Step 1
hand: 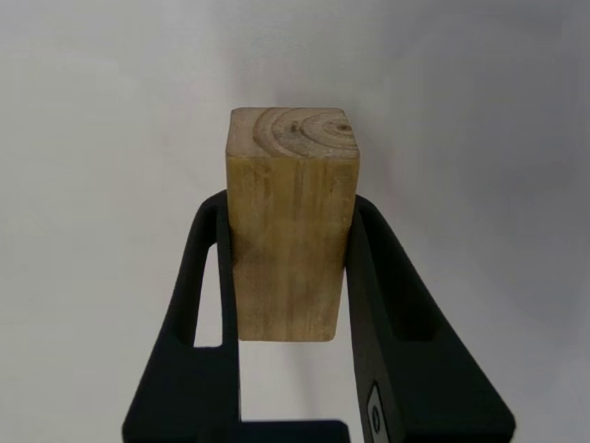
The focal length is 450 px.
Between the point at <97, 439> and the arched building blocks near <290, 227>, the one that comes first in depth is the arched building blocks near <290, 227>.
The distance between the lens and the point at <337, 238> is eleven centimetres.
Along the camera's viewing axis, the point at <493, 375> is nineteen centimetres out.
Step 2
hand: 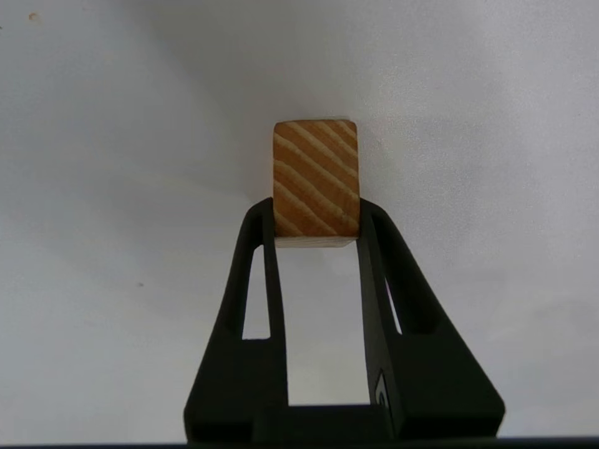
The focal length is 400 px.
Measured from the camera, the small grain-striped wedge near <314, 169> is eleven centimetres away.
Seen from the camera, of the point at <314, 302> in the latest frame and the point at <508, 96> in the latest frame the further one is the point at <314, 302> in the latest frame.
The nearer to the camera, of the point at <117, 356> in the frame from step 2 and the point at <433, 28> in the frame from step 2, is the point at <433, 28> in the frame from step 2.
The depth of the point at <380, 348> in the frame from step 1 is eight centimetres.
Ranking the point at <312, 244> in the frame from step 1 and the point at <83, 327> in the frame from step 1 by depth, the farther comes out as the point at <83, 327> in the frame from step 1.
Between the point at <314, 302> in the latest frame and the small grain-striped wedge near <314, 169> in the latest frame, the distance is eight centimetres.
